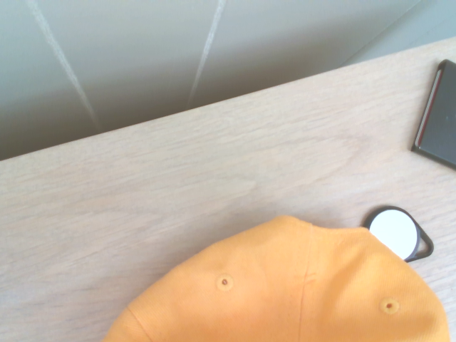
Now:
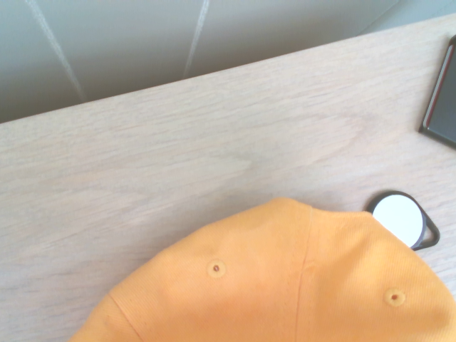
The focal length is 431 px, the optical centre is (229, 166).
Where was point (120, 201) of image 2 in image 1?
[136, 221]
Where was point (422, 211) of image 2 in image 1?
[416, 224]
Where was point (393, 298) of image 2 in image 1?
[388, 306]
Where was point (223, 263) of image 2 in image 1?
[231, 277]
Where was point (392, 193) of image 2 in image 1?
[387, 208]
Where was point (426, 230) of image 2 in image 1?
[420, 242]
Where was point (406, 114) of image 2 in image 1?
[399, 134]
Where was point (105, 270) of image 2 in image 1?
[124, 285]
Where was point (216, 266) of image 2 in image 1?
[224, 280]
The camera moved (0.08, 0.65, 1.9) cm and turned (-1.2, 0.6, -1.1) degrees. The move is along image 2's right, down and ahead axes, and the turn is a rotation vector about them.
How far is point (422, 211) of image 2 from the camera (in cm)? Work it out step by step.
Match in image 1: (416, 224)
Lens distortion: small
Corrected for the turn = (416, 224) rotated by (1.2, -0.6, 1.1) degrees = (409, 218)
Disparity in x = 409 - 422 = -13 px
Pixels from centre = 409 - 229 = 180 px
Depth = (focal length * move right - pixels from centre * move ahead) / disparity = (431 * 0.08 - 180 * 1.9) / (-13) = (34.48 - 342) / (-13) = -307.52 / (-13) = 23.7 cm
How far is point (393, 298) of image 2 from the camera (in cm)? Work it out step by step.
Match in image 1: (388, 306)
Lens distortion: small
Corrected for the turn = (388, 306) rotated by (1.2, -0.6, 1.1) degrees = (379, 299)
Disparity in x = 379 - 393 = -14 px
Pixels from centre = 379 - 229 = 150 px
Depth = (focal length * move right - pixels from centre * move ahead) / disparity = (431 * 0.08 - 150 * 1.9) / (-14) = (34.48 - 285) / (-14) = -250.52 / (-14) = 17.9 cm
